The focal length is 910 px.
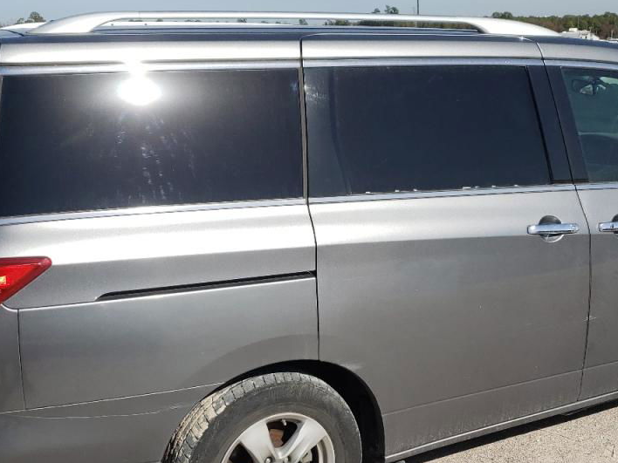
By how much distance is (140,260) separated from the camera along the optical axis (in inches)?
115

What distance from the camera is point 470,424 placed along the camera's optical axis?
3.74m

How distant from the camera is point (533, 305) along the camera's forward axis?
3.70m

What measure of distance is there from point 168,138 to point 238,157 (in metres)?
0.25

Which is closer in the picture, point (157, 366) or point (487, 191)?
point (157, 366)

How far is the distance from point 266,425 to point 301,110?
1.14 metres

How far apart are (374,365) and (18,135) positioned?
1.47 meters

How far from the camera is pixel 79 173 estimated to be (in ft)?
9.73

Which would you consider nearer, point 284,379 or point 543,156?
point 284,379

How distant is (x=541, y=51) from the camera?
394 centimetres

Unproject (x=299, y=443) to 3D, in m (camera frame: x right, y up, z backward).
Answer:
(-0.03, -0.76, -3.26)

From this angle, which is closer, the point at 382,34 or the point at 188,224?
the point at 188,224

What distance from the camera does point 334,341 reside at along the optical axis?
10.7 feet

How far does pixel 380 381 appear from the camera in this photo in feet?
11.2

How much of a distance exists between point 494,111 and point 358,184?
2.46ft

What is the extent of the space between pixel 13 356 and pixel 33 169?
584 mm

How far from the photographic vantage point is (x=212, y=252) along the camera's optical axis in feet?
9.94

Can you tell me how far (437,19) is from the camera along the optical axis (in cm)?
403

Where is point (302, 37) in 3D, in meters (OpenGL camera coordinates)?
(-0.02, 0.71, -3.42)

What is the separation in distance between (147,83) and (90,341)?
876 millimetres

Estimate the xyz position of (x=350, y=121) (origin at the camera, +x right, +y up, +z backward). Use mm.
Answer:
(155, 406, -3414)
